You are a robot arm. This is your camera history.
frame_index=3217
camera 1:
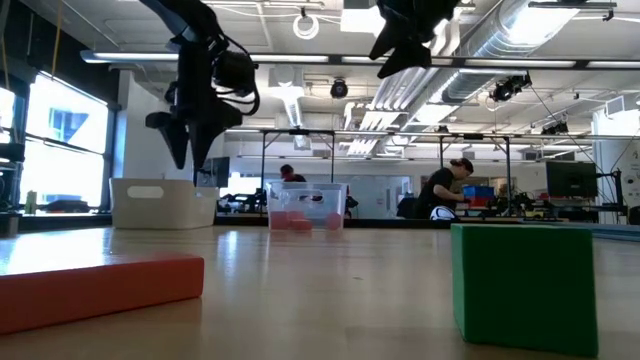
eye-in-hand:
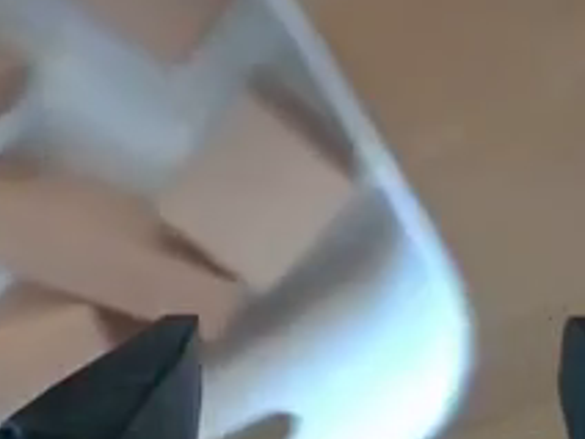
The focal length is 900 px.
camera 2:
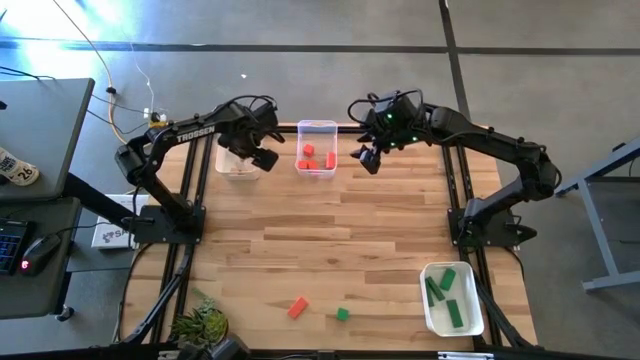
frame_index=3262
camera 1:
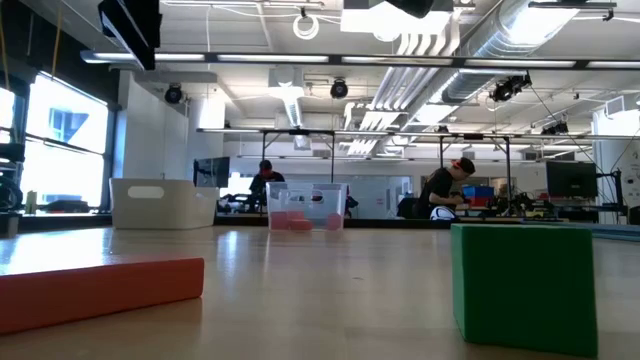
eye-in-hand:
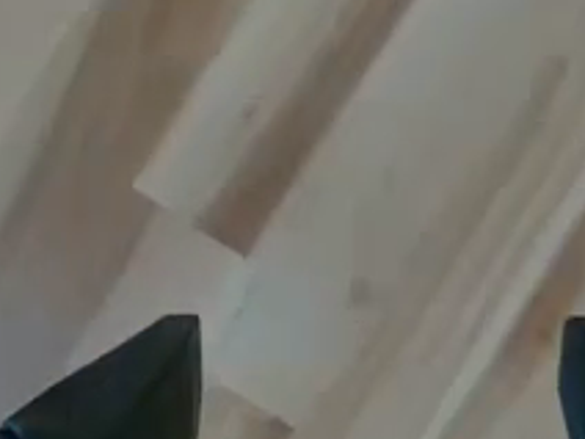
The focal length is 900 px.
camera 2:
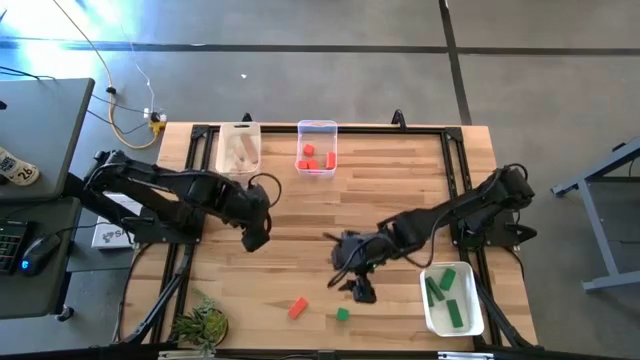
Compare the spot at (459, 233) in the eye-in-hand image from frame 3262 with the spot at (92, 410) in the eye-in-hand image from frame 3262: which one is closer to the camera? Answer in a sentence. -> Looking at the spot at (459, 233) in the eye-in-hand image from frame 3262 and the spot at (92, 410) in the eye-in-hand image from frame 3262, what sits nearer the lens is the spot at (92, 410) in the eye-in-hand image from frame 3262.
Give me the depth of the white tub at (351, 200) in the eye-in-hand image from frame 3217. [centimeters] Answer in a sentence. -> The camera's distance to the white tub at (351, 200) in the eye-in-hand image from frame 3217 comes out to 20.8 cm.
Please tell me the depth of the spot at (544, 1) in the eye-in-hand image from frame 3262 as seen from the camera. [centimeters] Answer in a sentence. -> The scene depth at the spot at (544, 1) in the eye-in-hand image from frame 3262 is 29.5 cm.
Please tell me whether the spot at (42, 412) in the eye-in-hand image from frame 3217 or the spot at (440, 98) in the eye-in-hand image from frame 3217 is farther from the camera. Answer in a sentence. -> Ranking the spot at (42, 412) in the eye-in-hand image from frame 3217 and the spot at (440, 98) in the eye-in-hand image from frame 3217 by depth, the farther comes out as the spot at (440, 98) in the eye-in-hand image from frame 3217.
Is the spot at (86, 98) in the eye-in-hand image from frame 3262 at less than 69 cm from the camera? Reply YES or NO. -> YES
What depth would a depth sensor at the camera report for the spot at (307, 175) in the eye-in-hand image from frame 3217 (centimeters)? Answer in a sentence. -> The spot at (307, 175) in the eye-in-hand image from frame 3217 lies at roughly 19.4 cm from the camera.
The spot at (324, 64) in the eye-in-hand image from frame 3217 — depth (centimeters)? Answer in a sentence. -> The depth of the spot at (324, 64) in the eye-in-hand image from frame 3217 is 19.9 cm.
